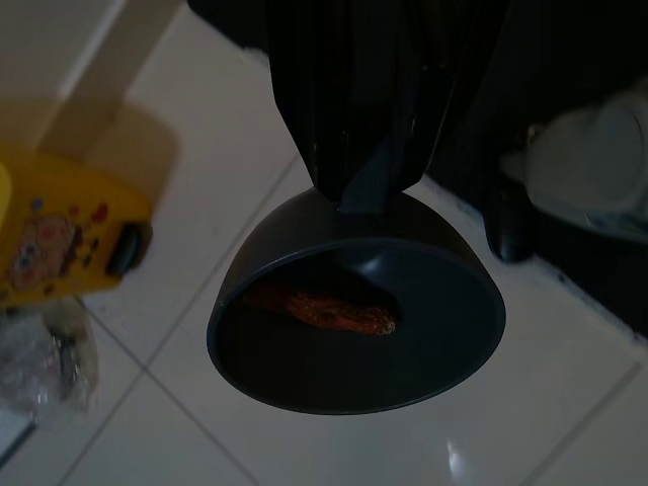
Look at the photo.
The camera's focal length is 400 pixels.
What's the depth of the dark bowl at <354, 324> in this frame?
Answer:
16.8 centimeters
How far away from the viewer does the spot at <298, 239> sit?
Answer:
9.5 centimeters
